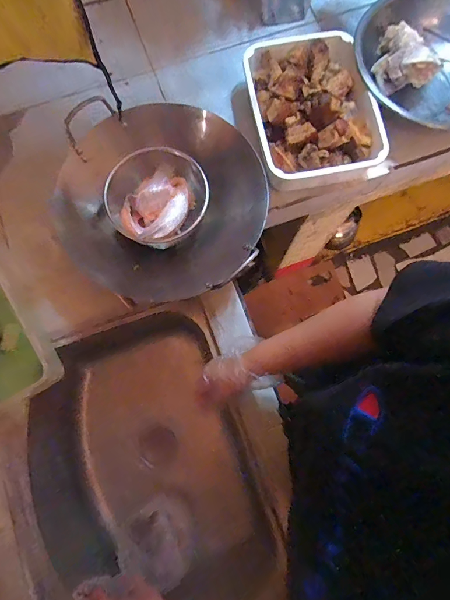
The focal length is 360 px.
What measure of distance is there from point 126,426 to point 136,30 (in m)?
0.953

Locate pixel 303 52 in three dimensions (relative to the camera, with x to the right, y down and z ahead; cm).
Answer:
(15.7, -49.4, 71.6)

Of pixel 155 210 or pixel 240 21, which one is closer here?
pixel 155 210

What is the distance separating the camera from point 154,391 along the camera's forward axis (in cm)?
89.0

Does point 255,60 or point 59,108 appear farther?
point 59,108

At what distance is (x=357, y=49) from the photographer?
708mm

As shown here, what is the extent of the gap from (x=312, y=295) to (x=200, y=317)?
0.874 m

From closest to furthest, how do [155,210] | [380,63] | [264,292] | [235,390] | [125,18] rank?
[235,390]
[155,210]
[380,63]
[125,18]
[264,292]

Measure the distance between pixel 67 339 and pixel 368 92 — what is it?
760mm

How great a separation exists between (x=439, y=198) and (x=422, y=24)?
889 mm

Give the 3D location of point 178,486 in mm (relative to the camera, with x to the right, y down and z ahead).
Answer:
(-104, 419, 810)

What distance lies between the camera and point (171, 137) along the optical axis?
0.653 m

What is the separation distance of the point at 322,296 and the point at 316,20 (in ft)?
3.045

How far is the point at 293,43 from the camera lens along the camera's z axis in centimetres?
71.1

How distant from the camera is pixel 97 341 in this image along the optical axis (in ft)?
2.897

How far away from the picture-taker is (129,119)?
0.664m

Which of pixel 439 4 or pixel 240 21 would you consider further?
pixel 240 21

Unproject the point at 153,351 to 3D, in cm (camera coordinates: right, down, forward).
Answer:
(-18.1, 13.0, 90.4)

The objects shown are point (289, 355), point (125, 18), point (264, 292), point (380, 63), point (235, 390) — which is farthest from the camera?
point (264, 292)

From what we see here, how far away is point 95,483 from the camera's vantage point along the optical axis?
0.786m

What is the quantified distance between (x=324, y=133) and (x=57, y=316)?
624 millimetres

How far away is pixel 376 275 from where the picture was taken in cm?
153.7

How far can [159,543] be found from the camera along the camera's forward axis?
739 mm
